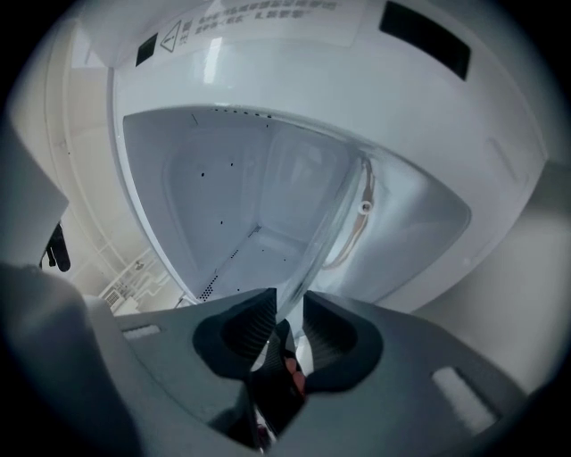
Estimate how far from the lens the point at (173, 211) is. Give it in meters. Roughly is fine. around 0.12 m
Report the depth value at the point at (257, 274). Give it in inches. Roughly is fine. around 11 in
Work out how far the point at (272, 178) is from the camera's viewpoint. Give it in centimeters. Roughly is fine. around 30 cm
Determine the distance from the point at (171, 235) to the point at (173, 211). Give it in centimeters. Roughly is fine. around 3 cm
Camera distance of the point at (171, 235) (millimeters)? around 125 mm
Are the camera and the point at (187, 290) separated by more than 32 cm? no
